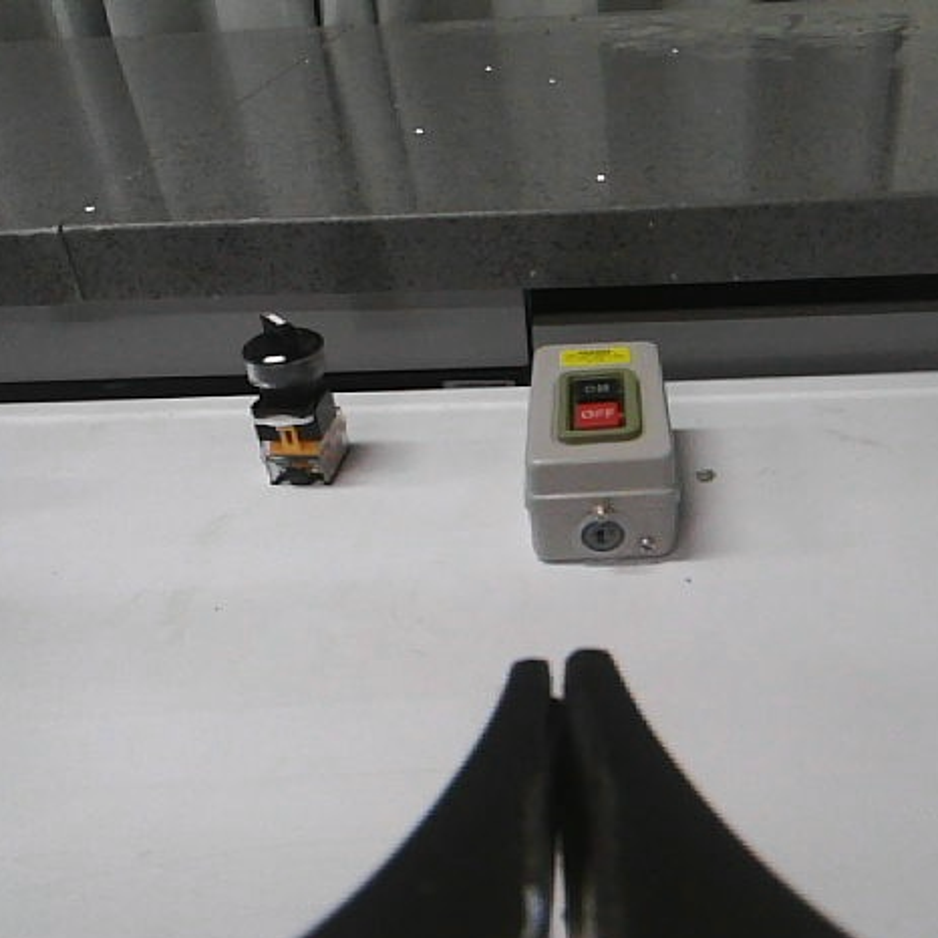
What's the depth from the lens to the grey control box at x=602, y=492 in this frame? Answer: 37.2 cm
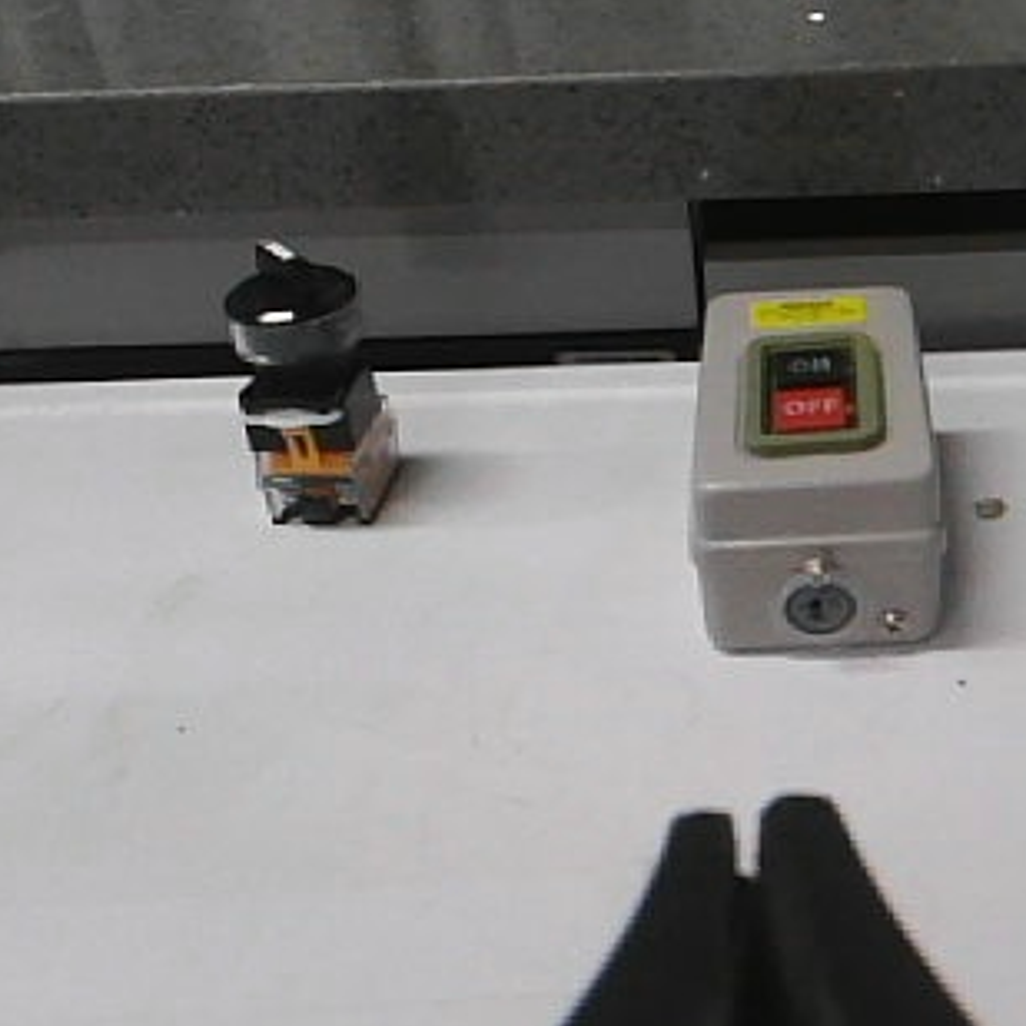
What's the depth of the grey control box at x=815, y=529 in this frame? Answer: 37.1 cm
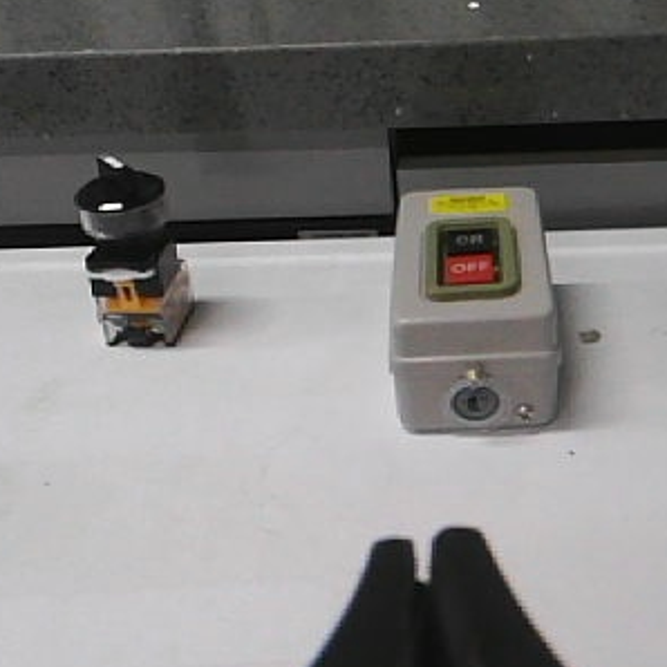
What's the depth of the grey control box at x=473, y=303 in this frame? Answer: 37.4 cm
